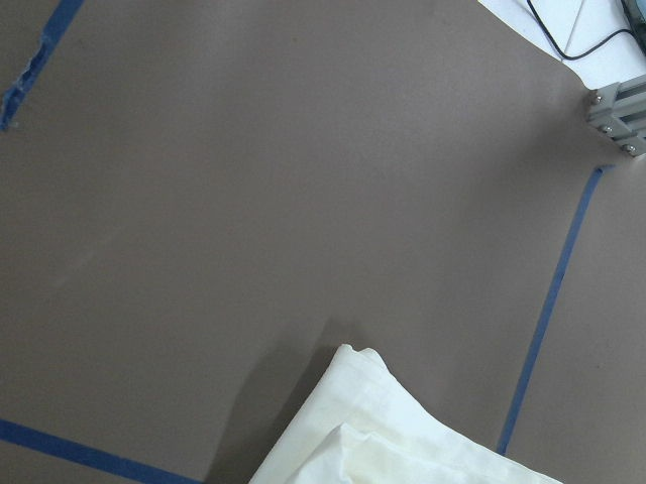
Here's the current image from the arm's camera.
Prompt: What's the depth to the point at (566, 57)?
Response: Around 53.8cm

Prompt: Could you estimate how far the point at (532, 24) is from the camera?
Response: Around 51.9cm

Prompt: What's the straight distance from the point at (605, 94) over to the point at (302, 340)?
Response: Around 32.4cm

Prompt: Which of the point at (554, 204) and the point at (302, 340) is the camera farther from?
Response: The point at (554, 204)

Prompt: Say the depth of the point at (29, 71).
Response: Around 25.7cm

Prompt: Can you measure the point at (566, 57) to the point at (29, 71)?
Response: Around 53.6cm

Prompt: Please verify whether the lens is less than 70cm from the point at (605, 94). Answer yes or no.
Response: Yes

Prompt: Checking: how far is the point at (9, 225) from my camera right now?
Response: Around 25.1cm

